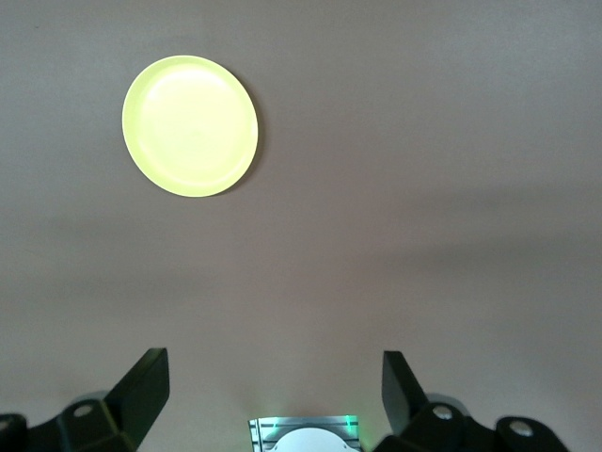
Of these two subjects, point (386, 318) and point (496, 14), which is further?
point (386, 318)

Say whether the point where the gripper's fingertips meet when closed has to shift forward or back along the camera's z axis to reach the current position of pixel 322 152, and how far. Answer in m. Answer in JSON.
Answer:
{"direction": "forward", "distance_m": 0.345}

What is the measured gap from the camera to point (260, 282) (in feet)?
1.870

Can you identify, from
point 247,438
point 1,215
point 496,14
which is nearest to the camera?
point 496,14

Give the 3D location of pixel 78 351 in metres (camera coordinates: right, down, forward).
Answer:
(-0.386, 0.213, 0.618)

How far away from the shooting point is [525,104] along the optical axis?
48.1cm

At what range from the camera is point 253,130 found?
19.45 inches

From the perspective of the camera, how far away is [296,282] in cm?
56.7

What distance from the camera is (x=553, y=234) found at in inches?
20.88

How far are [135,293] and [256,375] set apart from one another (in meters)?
0.242

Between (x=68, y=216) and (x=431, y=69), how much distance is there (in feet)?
1.849

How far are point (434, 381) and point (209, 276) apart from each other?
0.415m

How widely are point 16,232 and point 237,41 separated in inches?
17.54

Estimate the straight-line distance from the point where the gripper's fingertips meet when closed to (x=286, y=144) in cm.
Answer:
38.7

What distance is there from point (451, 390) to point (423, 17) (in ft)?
1.887

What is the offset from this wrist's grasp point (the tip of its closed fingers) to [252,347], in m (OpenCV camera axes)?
(-0.074, 0.139, 0.440)

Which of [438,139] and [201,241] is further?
[201,241]

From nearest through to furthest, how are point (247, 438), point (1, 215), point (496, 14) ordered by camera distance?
1. point (496, 14)
2. point (1, 215)
3. point (247, 438)

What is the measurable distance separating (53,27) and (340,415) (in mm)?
734

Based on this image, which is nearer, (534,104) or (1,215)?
(534,104)

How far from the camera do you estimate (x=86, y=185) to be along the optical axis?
21.06 inches

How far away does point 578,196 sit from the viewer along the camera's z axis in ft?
1.683

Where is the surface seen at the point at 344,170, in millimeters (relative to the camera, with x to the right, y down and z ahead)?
(58, -80, 516)

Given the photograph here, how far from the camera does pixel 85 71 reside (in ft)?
1.605

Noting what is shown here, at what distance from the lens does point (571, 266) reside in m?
0.544

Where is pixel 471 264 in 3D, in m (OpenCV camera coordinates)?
(0.255, 0.055, 0.548)

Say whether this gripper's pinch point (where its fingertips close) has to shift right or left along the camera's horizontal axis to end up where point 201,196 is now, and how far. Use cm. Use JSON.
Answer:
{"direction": "left", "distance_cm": 13.4}
